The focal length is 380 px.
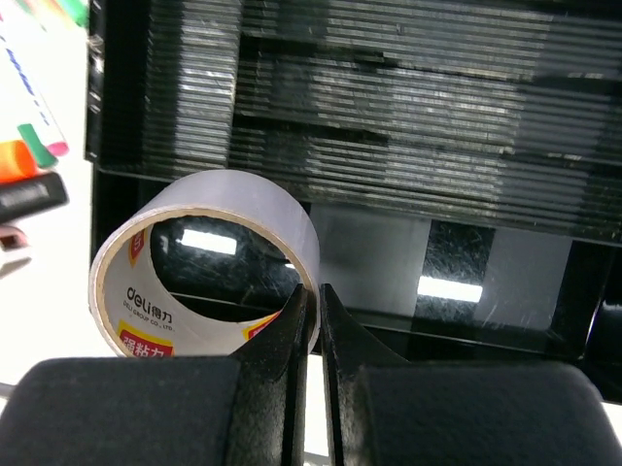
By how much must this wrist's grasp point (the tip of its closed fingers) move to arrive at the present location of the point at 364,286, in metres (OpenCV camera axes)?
(0.033, 0.015, 0.111)

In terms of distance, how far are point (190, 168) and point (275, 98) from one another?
7.2cm

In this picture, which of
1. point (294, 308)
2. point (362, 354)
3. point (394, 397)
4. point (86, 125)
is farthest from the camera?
point (86, 125)

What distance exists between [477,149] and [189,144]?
7.23 inches

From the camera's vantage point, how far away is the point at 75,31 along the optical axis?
0.813 ft

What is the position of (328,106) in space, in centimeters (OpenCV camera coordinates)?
(0.6, -8.3, 23.8)

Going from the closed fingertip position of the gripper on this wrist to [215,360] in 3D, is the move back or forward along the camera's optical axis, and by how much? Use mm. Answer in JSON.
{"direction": "back", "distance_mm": 116}

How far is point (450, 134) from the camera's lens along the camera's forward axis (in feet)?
0.769

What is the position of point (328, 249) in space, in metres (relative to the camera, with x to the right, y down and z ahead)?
(0.007, 0.007, 0.258)

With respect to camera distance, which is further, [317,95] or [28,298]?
[28,298]

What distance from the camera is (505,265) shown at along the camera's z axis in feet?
0.811

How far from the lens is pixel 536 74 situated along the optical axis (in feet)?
0.732

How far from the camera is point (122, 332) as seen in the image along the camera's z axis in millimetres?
149

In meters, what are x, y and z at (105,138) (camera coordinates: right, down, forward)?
(-0.121, -0.057, 0.215)

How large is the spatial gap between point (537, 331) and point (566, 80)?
0.159 m

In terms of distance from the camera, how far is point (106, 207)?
226mm

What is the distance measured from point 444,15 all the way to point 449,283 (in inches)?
6.51

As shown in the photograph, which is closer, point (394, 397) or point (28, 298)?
point (394, 397)

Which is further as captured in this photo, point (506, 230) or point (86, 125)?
point (506, 230)

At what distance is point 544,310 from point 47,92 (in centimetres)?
36.5

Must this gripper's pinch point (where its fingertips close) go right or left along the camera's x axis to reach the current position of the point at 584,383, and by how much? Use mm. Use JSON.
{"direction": "right", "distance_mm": 24}

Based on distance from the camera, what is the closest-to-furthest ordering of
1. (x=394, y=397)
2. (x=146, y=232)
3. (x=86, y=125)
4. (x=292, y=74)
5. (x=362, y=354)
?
(x=394, y=397)
(x=362, y=354)
(x=146, y=232)
(x=86, y=125)
(x=292, y=74)

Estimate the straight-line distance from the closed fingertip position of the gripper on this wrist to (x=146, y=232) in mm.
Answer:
75

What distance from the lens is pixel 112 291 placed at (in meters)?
0.145

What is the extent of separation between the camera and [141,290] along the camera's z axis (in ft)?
0.541

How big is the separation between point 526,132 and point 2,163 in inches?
13.33

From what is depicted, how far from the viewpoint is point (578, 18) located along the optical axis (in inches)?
8.50
